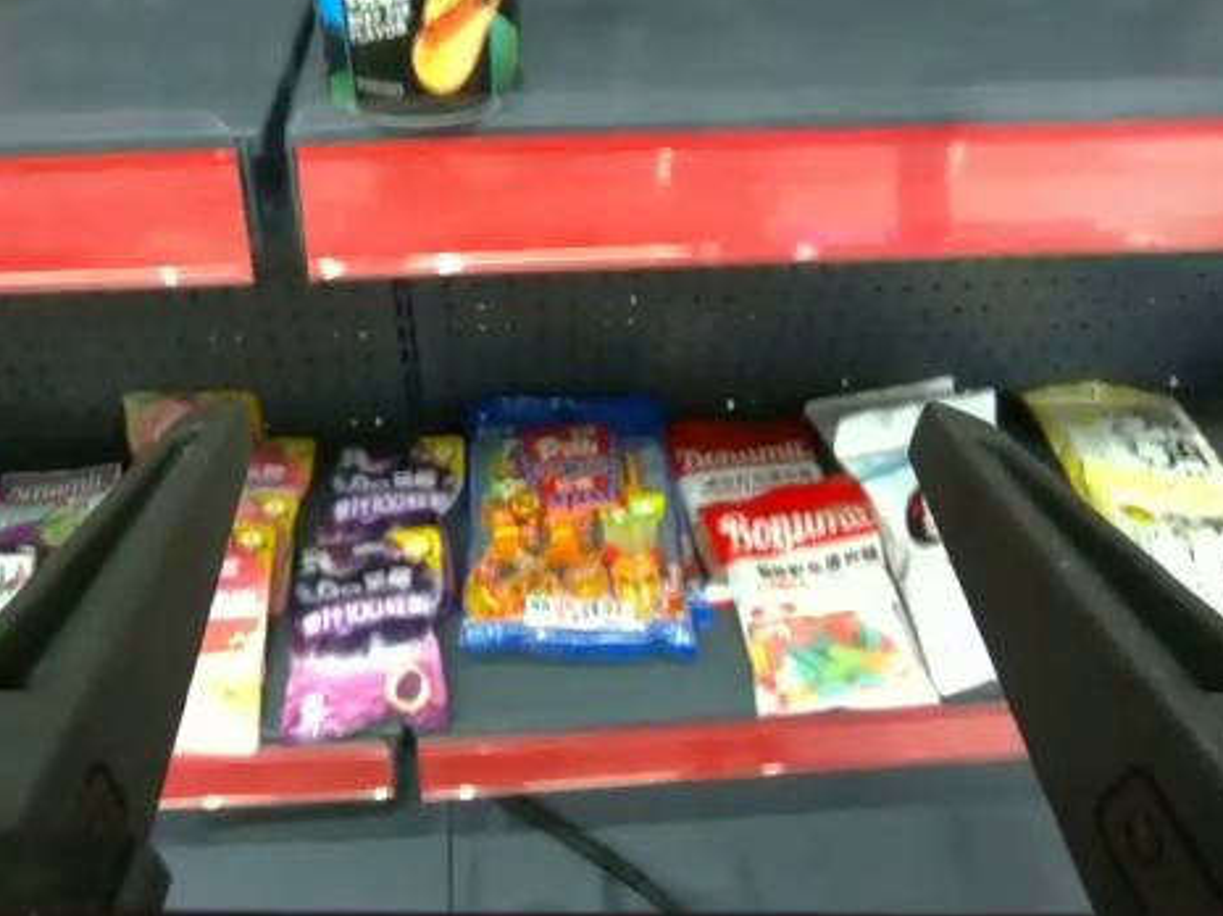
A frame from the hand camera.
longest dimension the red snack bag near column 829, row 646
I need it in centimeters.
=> Approximately 15.9 cm.
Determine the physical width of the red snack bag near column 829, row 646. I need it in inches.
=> 4.3 in
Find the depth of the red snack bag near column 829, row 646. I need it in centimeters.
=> Looks like 58.6 cm.
